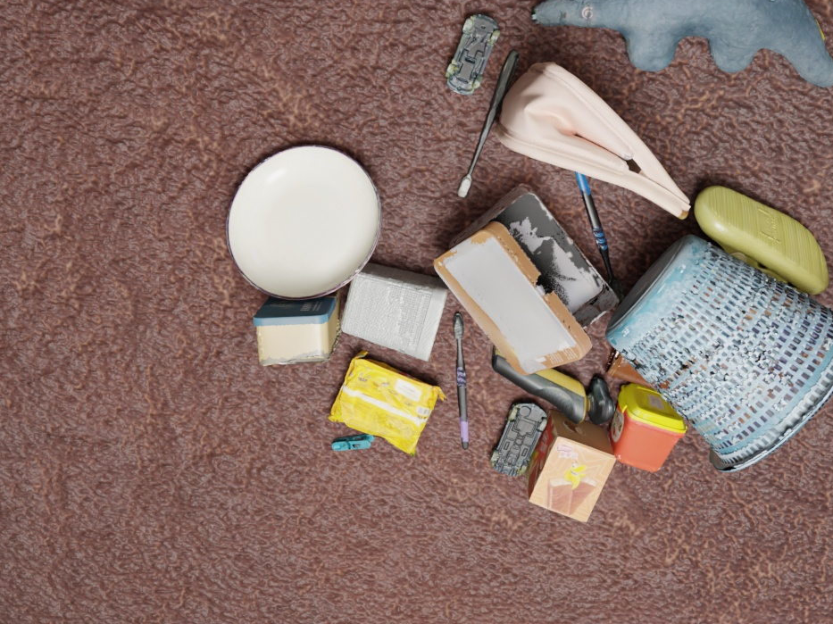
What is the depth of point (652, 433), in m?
0.975
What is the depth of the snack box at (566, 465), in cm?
103.0
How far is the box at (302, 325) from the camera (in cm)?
96.6
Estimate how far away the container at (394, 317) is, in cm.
100.1
